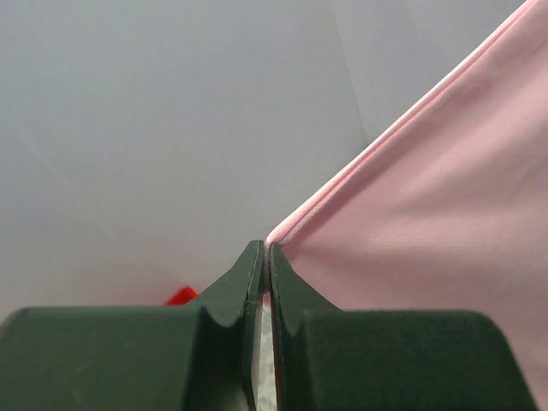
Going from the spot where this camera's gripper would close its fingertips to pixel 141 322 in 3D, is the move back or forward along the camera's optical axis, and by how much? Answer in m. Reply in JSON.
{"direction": "back", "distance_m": 0.117}

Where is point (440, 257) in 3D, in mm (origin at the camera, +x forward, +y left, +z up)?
(150, -78, -22)

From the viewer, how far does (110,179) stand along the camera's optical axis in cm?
69.6

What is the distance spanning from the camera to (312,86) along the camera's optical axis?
956 millimetres

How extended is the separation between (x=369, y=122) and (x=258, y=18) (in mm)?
503

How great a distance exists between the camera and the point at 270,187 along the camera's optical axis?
3.150 ft

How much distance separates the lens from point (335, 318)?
0.033 meters

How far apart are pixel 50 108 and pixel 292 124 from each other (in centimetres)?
58.2

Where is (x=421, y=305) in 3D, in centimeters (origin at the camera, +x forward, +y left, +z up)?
(15.4, -7.1, -4.5)

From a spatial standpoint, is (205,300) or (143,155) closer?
(205,300)

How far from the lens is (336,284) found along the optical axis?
0.518 feet

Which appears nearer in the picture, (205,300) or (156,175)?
(205,300)

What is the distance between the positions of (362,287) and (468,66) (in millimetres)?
120

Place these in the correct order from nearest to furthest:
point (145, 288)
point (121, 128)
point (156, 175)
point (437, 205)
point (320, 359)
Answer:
point (320, 359), point (437, 205), point (121, 128), point (156, 175), point (145, 288)

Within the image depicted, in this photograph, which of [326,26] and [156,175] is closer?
[156,175]

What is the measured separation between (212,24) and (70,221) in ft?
1.699

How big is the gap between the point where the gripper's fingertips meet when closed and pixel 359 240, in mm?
45

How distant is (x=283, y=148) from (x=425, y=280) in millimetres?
827

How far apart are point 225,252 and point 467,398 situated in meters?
0.913

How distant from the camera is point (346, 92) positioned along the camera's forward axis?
1.048 meters

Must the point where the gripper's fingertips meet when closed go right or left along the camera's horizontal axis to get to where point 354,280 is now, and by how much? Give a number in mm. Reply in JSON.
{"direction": "right", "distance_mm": 42}

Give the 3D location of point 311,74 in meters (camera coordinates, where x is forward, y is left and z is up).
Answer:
(0.941, -0.124, 0.378)

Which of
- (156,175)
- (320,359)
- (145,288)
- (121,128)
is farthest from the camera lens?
(145,288)

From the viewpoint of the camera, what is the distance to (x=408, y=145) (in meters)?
0.156

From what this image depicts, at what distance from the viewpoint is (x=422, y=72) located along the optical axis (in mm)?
862

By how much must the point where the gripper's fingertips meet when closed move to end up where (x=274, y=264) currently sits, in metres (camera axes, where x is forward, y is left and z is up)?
(-0.037, -0.004, -0.001)

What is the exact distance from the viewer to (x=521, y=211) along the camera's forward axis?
0.157 metres
